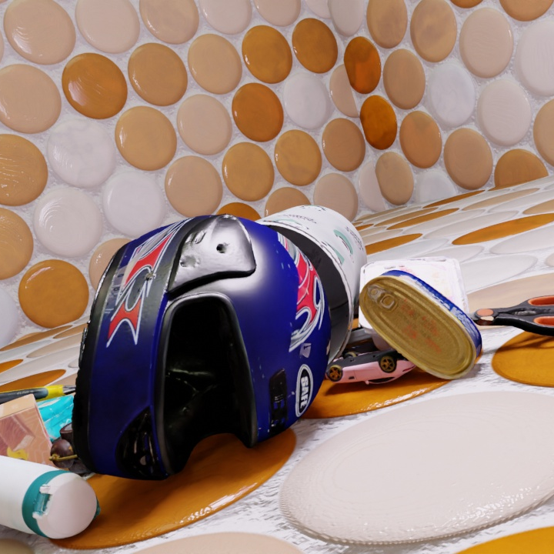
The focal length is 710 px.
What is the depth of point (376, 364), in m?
0.832
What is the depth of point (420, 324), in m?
0.775
